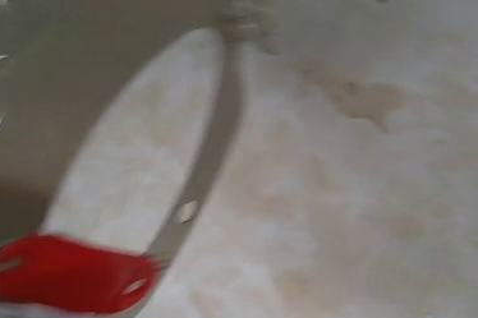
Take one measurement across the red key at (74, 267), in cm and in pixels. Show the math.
Actual span: about 1.7 cm
Edge pixels: (68, 311), (78, 243)
Span in pixels = sqrt((78 - 68)^2 + (311 - 243)^2) = 69 px
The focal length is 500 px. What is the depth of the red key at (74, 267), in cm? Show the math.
Distance from the camera = focal length * actual span / span in pixels = 500 * 1.7 / 69 = 12.3 cm
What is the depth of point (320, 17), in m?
0.33
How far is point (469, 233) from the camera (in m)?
0.25
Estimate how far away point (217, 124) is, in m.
0.34
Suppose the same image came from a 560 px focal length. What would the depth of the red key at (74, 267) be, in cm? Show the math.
Distance from the camera = focal length * actual span / span in pixels = 560 * 1.7 / 69 = 13.8 cm
